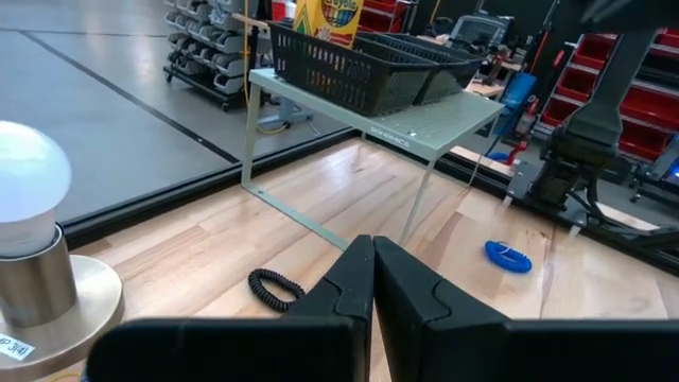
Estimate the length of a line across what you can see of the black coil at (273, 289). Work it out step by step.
Physical size ≈ 3.0 cm
Opposite edges: (265, 304), (281, 276)
Apparent size = √((281 - 265)² + (304 - 276)²) = 32 px
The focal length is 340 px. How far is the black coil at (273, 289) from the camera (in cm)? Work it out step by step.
Depth = focal length × physical size / apparent size = 340 × 3.0 / 32 = 31.9 cm
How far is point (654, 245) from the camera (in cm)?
50.2
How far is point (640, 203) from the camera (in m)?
2.985
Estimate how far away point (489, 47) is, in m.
2.336
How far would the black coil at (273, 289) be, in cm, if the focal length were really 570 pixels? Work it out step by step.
Depth = focal length × physical size / apparent size = 570 × 3.0 / 32 = 53.4 cm
